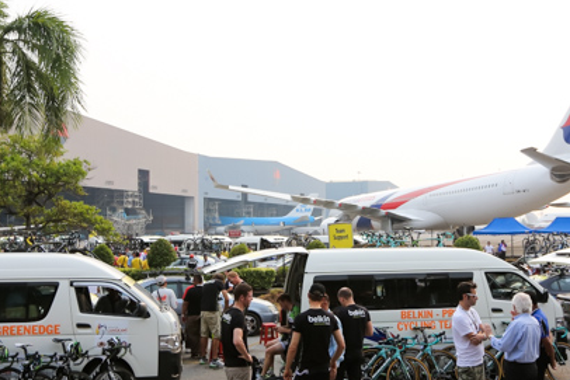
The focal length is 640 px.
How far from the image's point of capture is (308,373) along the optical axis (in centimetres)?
648

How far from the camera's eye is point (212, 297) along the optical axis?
462 inches

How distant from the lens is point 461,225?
136ft

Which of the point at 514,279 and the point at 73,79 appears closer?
the point at 514,279

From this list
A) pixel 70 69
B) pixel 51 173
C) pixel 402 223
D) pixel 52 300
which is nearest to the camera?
pixel 52 300

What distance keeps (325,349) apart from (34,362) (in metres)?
4.04

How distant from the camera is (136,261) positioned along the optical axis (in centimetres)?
2873

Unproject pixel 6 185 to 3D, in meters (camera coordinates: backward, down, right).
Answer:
(-29.41, -0.16, -12.63)

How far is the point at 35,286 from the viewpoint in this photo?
29.1 feet

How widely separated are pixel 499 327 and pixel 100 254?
20.3 m

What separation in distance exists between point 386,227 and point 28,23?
1254 inches

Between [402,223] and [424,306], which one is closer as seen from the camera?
[424,306]

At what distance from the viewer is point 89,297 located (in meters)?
9.07

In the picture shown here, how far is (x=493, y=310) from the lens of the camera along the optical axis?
10.0 m

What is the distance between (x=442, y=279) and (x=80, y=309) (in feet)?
18.0

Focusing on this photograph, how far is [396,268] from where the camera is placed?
10007 mm

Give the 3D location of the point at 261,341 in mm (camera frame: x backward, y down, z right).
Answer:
(-13422, 3200, -484)

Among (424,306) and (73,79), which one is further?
(73,79)

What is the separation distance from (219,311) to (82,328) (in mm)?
3587

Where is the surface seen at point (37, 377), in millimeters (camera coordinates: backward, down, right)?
(-8109, 2386, -3132)

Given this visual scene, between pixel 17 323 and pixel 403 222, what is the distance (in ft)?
118

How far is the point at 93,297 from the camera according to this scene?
9101mm

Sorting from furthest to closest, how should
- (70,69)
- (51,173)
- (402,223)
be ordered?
(402,223)
(51,173)
(70,69)
